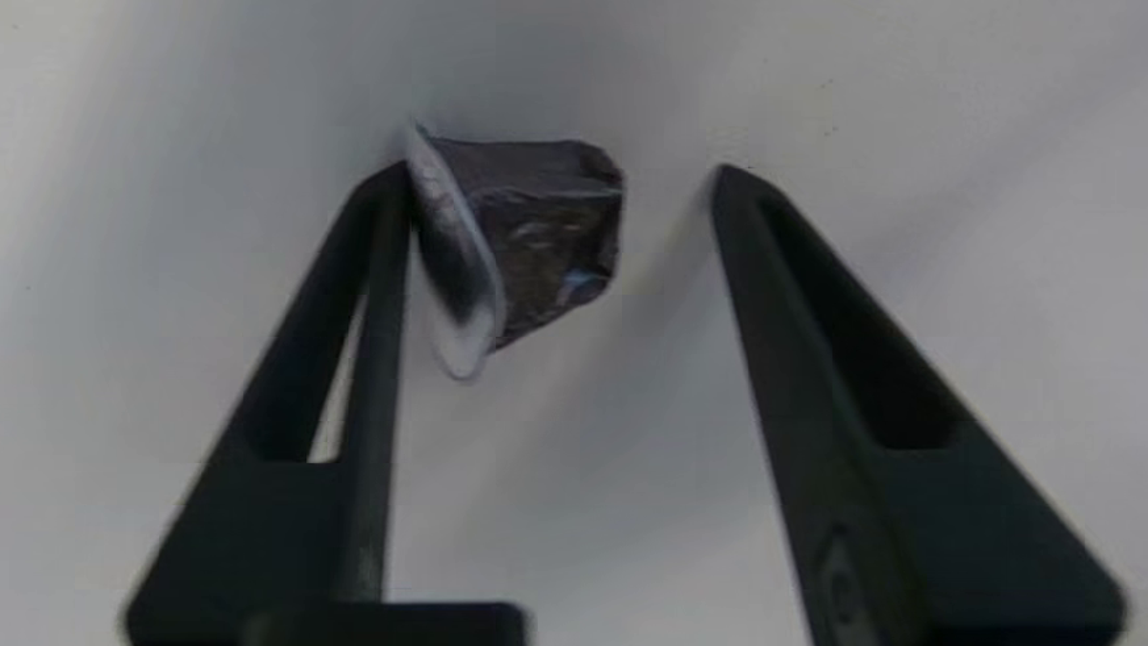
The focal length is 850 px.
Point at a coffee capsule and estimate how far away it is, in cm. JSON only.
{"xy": [514, 244], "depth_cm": 10.8}
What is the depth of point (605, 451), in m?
0.156
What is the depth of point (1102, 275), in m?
0.134
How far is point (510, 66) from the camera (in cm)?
11.4
